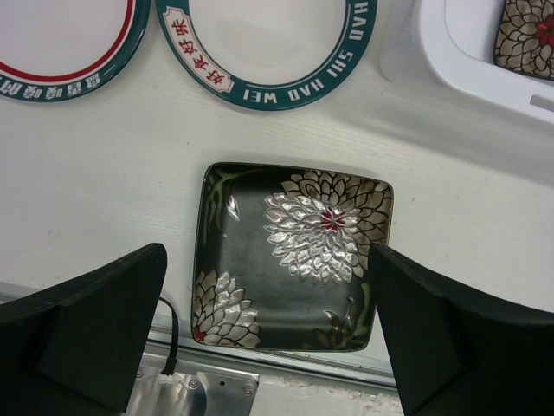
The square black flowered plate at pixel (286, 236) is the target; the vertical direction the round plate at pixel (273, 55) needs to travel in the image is down.
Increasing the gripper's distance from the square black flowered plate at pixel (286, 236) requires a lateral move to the left.
